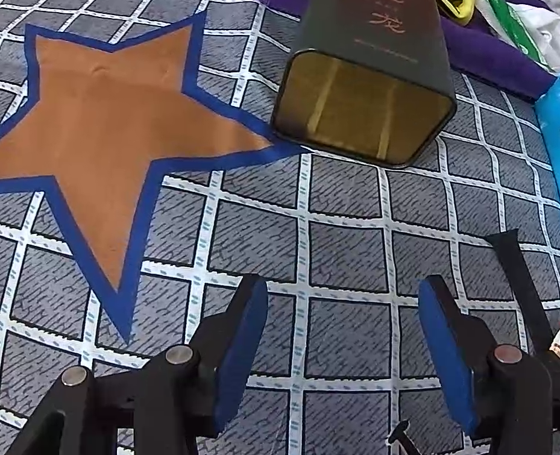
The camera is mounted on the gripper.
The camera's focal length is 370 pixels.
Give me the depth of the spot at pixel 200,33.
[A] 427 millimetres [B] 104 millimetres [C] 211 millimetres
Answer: C
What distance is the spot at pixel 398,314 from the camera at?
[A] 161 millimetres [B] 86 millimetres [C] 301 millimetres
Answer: A
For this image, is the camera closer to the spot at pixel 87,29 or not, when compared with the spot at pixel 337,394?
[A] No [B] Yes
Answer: A
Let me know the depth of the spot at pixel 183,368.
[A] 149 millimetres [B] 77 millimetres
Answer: B
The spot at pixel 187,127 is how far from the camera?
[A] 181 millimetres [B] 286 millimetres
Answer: A
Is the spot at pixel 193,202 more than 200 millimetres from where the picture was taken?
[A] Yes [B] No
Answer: B
